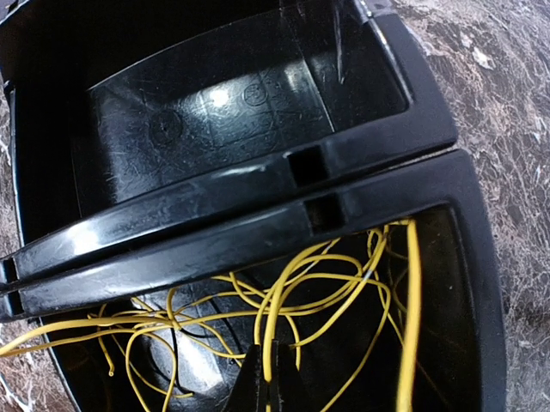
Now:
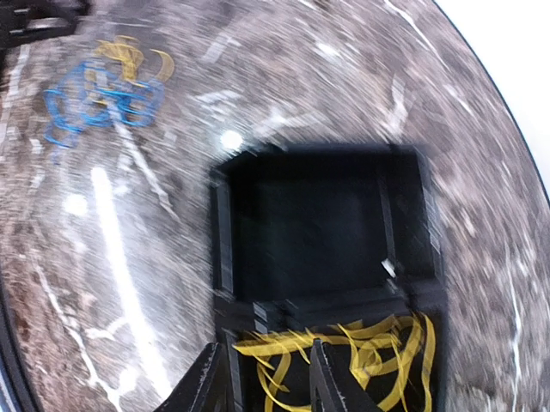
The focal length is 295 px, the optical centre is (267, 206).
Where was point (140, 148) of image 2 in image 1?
out of view
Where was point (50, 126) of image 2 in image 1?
out of view
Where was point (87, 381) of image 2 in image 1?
[3, 399]
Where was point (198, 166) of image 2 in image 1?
hidden
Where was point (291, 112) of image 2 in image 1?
out of view
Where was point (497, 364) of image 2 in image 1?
out of view
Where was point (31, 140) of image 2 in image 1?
out of view
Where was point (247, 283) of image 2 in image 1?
hidden
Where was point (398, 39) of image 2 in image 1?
out of view
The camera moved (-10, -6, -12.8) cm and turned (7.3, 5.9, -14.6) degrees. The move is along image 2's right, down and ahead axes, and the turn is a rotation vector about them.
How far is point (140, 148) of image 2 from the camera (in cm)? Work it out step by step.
Same point in image 1: out of view, so can't triangulate
Depth by eye: about 28.3 cm
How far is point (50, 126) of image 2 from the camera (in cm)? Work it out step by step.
Same point in image 1: out of view, so can't triangulate
Depth by eye: about 28.7 cm
